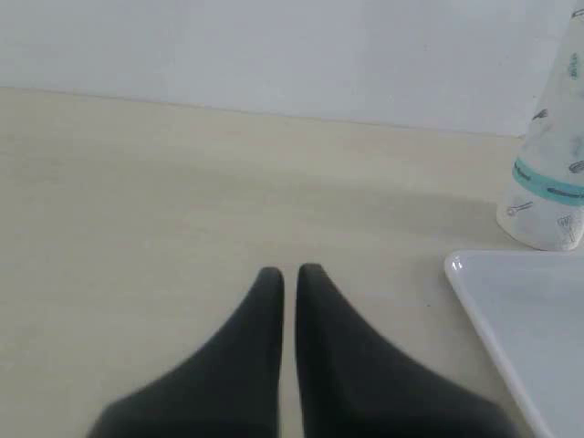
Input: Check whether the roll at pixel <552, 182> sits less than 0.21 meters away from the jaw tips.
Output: No.
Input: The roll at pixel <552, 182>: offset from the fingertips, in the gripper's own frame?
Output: Right: 0.236 meters, then down: 0.058 meters, then forward: 0.290 meters.
